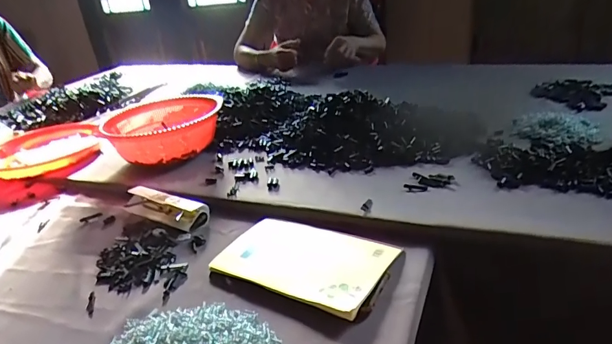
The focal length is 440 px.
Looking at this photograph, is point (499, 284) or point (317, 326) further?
point (499, 284)

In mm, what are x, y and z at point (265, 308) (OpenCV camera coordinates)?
(-46, 155, 493)

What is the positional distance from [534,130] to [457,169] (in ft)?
0.736

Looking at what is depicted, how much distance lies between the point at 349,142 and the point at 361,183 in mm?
118

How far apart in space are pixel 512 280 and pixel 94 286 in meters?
0.564

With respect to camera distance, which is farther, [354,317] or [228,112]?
[228,112]

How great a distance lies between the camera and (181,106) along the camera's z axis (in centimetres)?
98.9

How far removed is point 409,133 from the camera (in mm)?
897

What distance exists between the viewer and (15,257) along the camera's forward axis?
655 millimetres

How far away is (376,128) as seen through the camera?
83.3 cm

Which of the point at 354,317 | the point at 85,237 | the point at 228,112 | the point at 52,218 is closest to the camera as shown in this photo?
the point at 354,317

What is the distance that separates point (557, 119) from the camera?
32.84 inches

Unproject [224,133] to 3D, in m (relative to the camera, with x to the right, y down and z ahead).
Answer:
(-0.176, -0.083, 0.944)

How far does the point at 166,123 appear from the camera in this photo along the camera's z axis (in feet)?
3.300

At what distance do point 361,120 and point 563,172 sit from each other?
1.143 ft

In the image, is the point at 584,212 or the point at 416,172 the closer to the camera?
the point at 584,212

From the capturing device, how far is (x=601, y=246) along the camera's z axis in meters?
0.496

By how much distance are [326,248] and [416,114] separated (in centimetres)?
49.3

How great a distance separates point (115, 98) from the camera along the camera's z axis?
1.336 meters

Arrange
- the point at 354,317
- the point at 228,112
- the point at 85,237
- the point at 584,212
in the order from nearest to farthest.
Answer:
the point at 354,317
the point at 584,212
the point at 85,237
the point at 228,112

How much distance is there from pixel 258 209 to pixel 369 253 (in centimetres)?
20.9

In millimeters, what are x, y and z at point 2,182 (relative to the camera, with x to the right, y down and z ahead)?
(-627, 22, 900)

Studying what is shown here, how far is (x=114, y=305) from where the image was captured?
0.532 metres
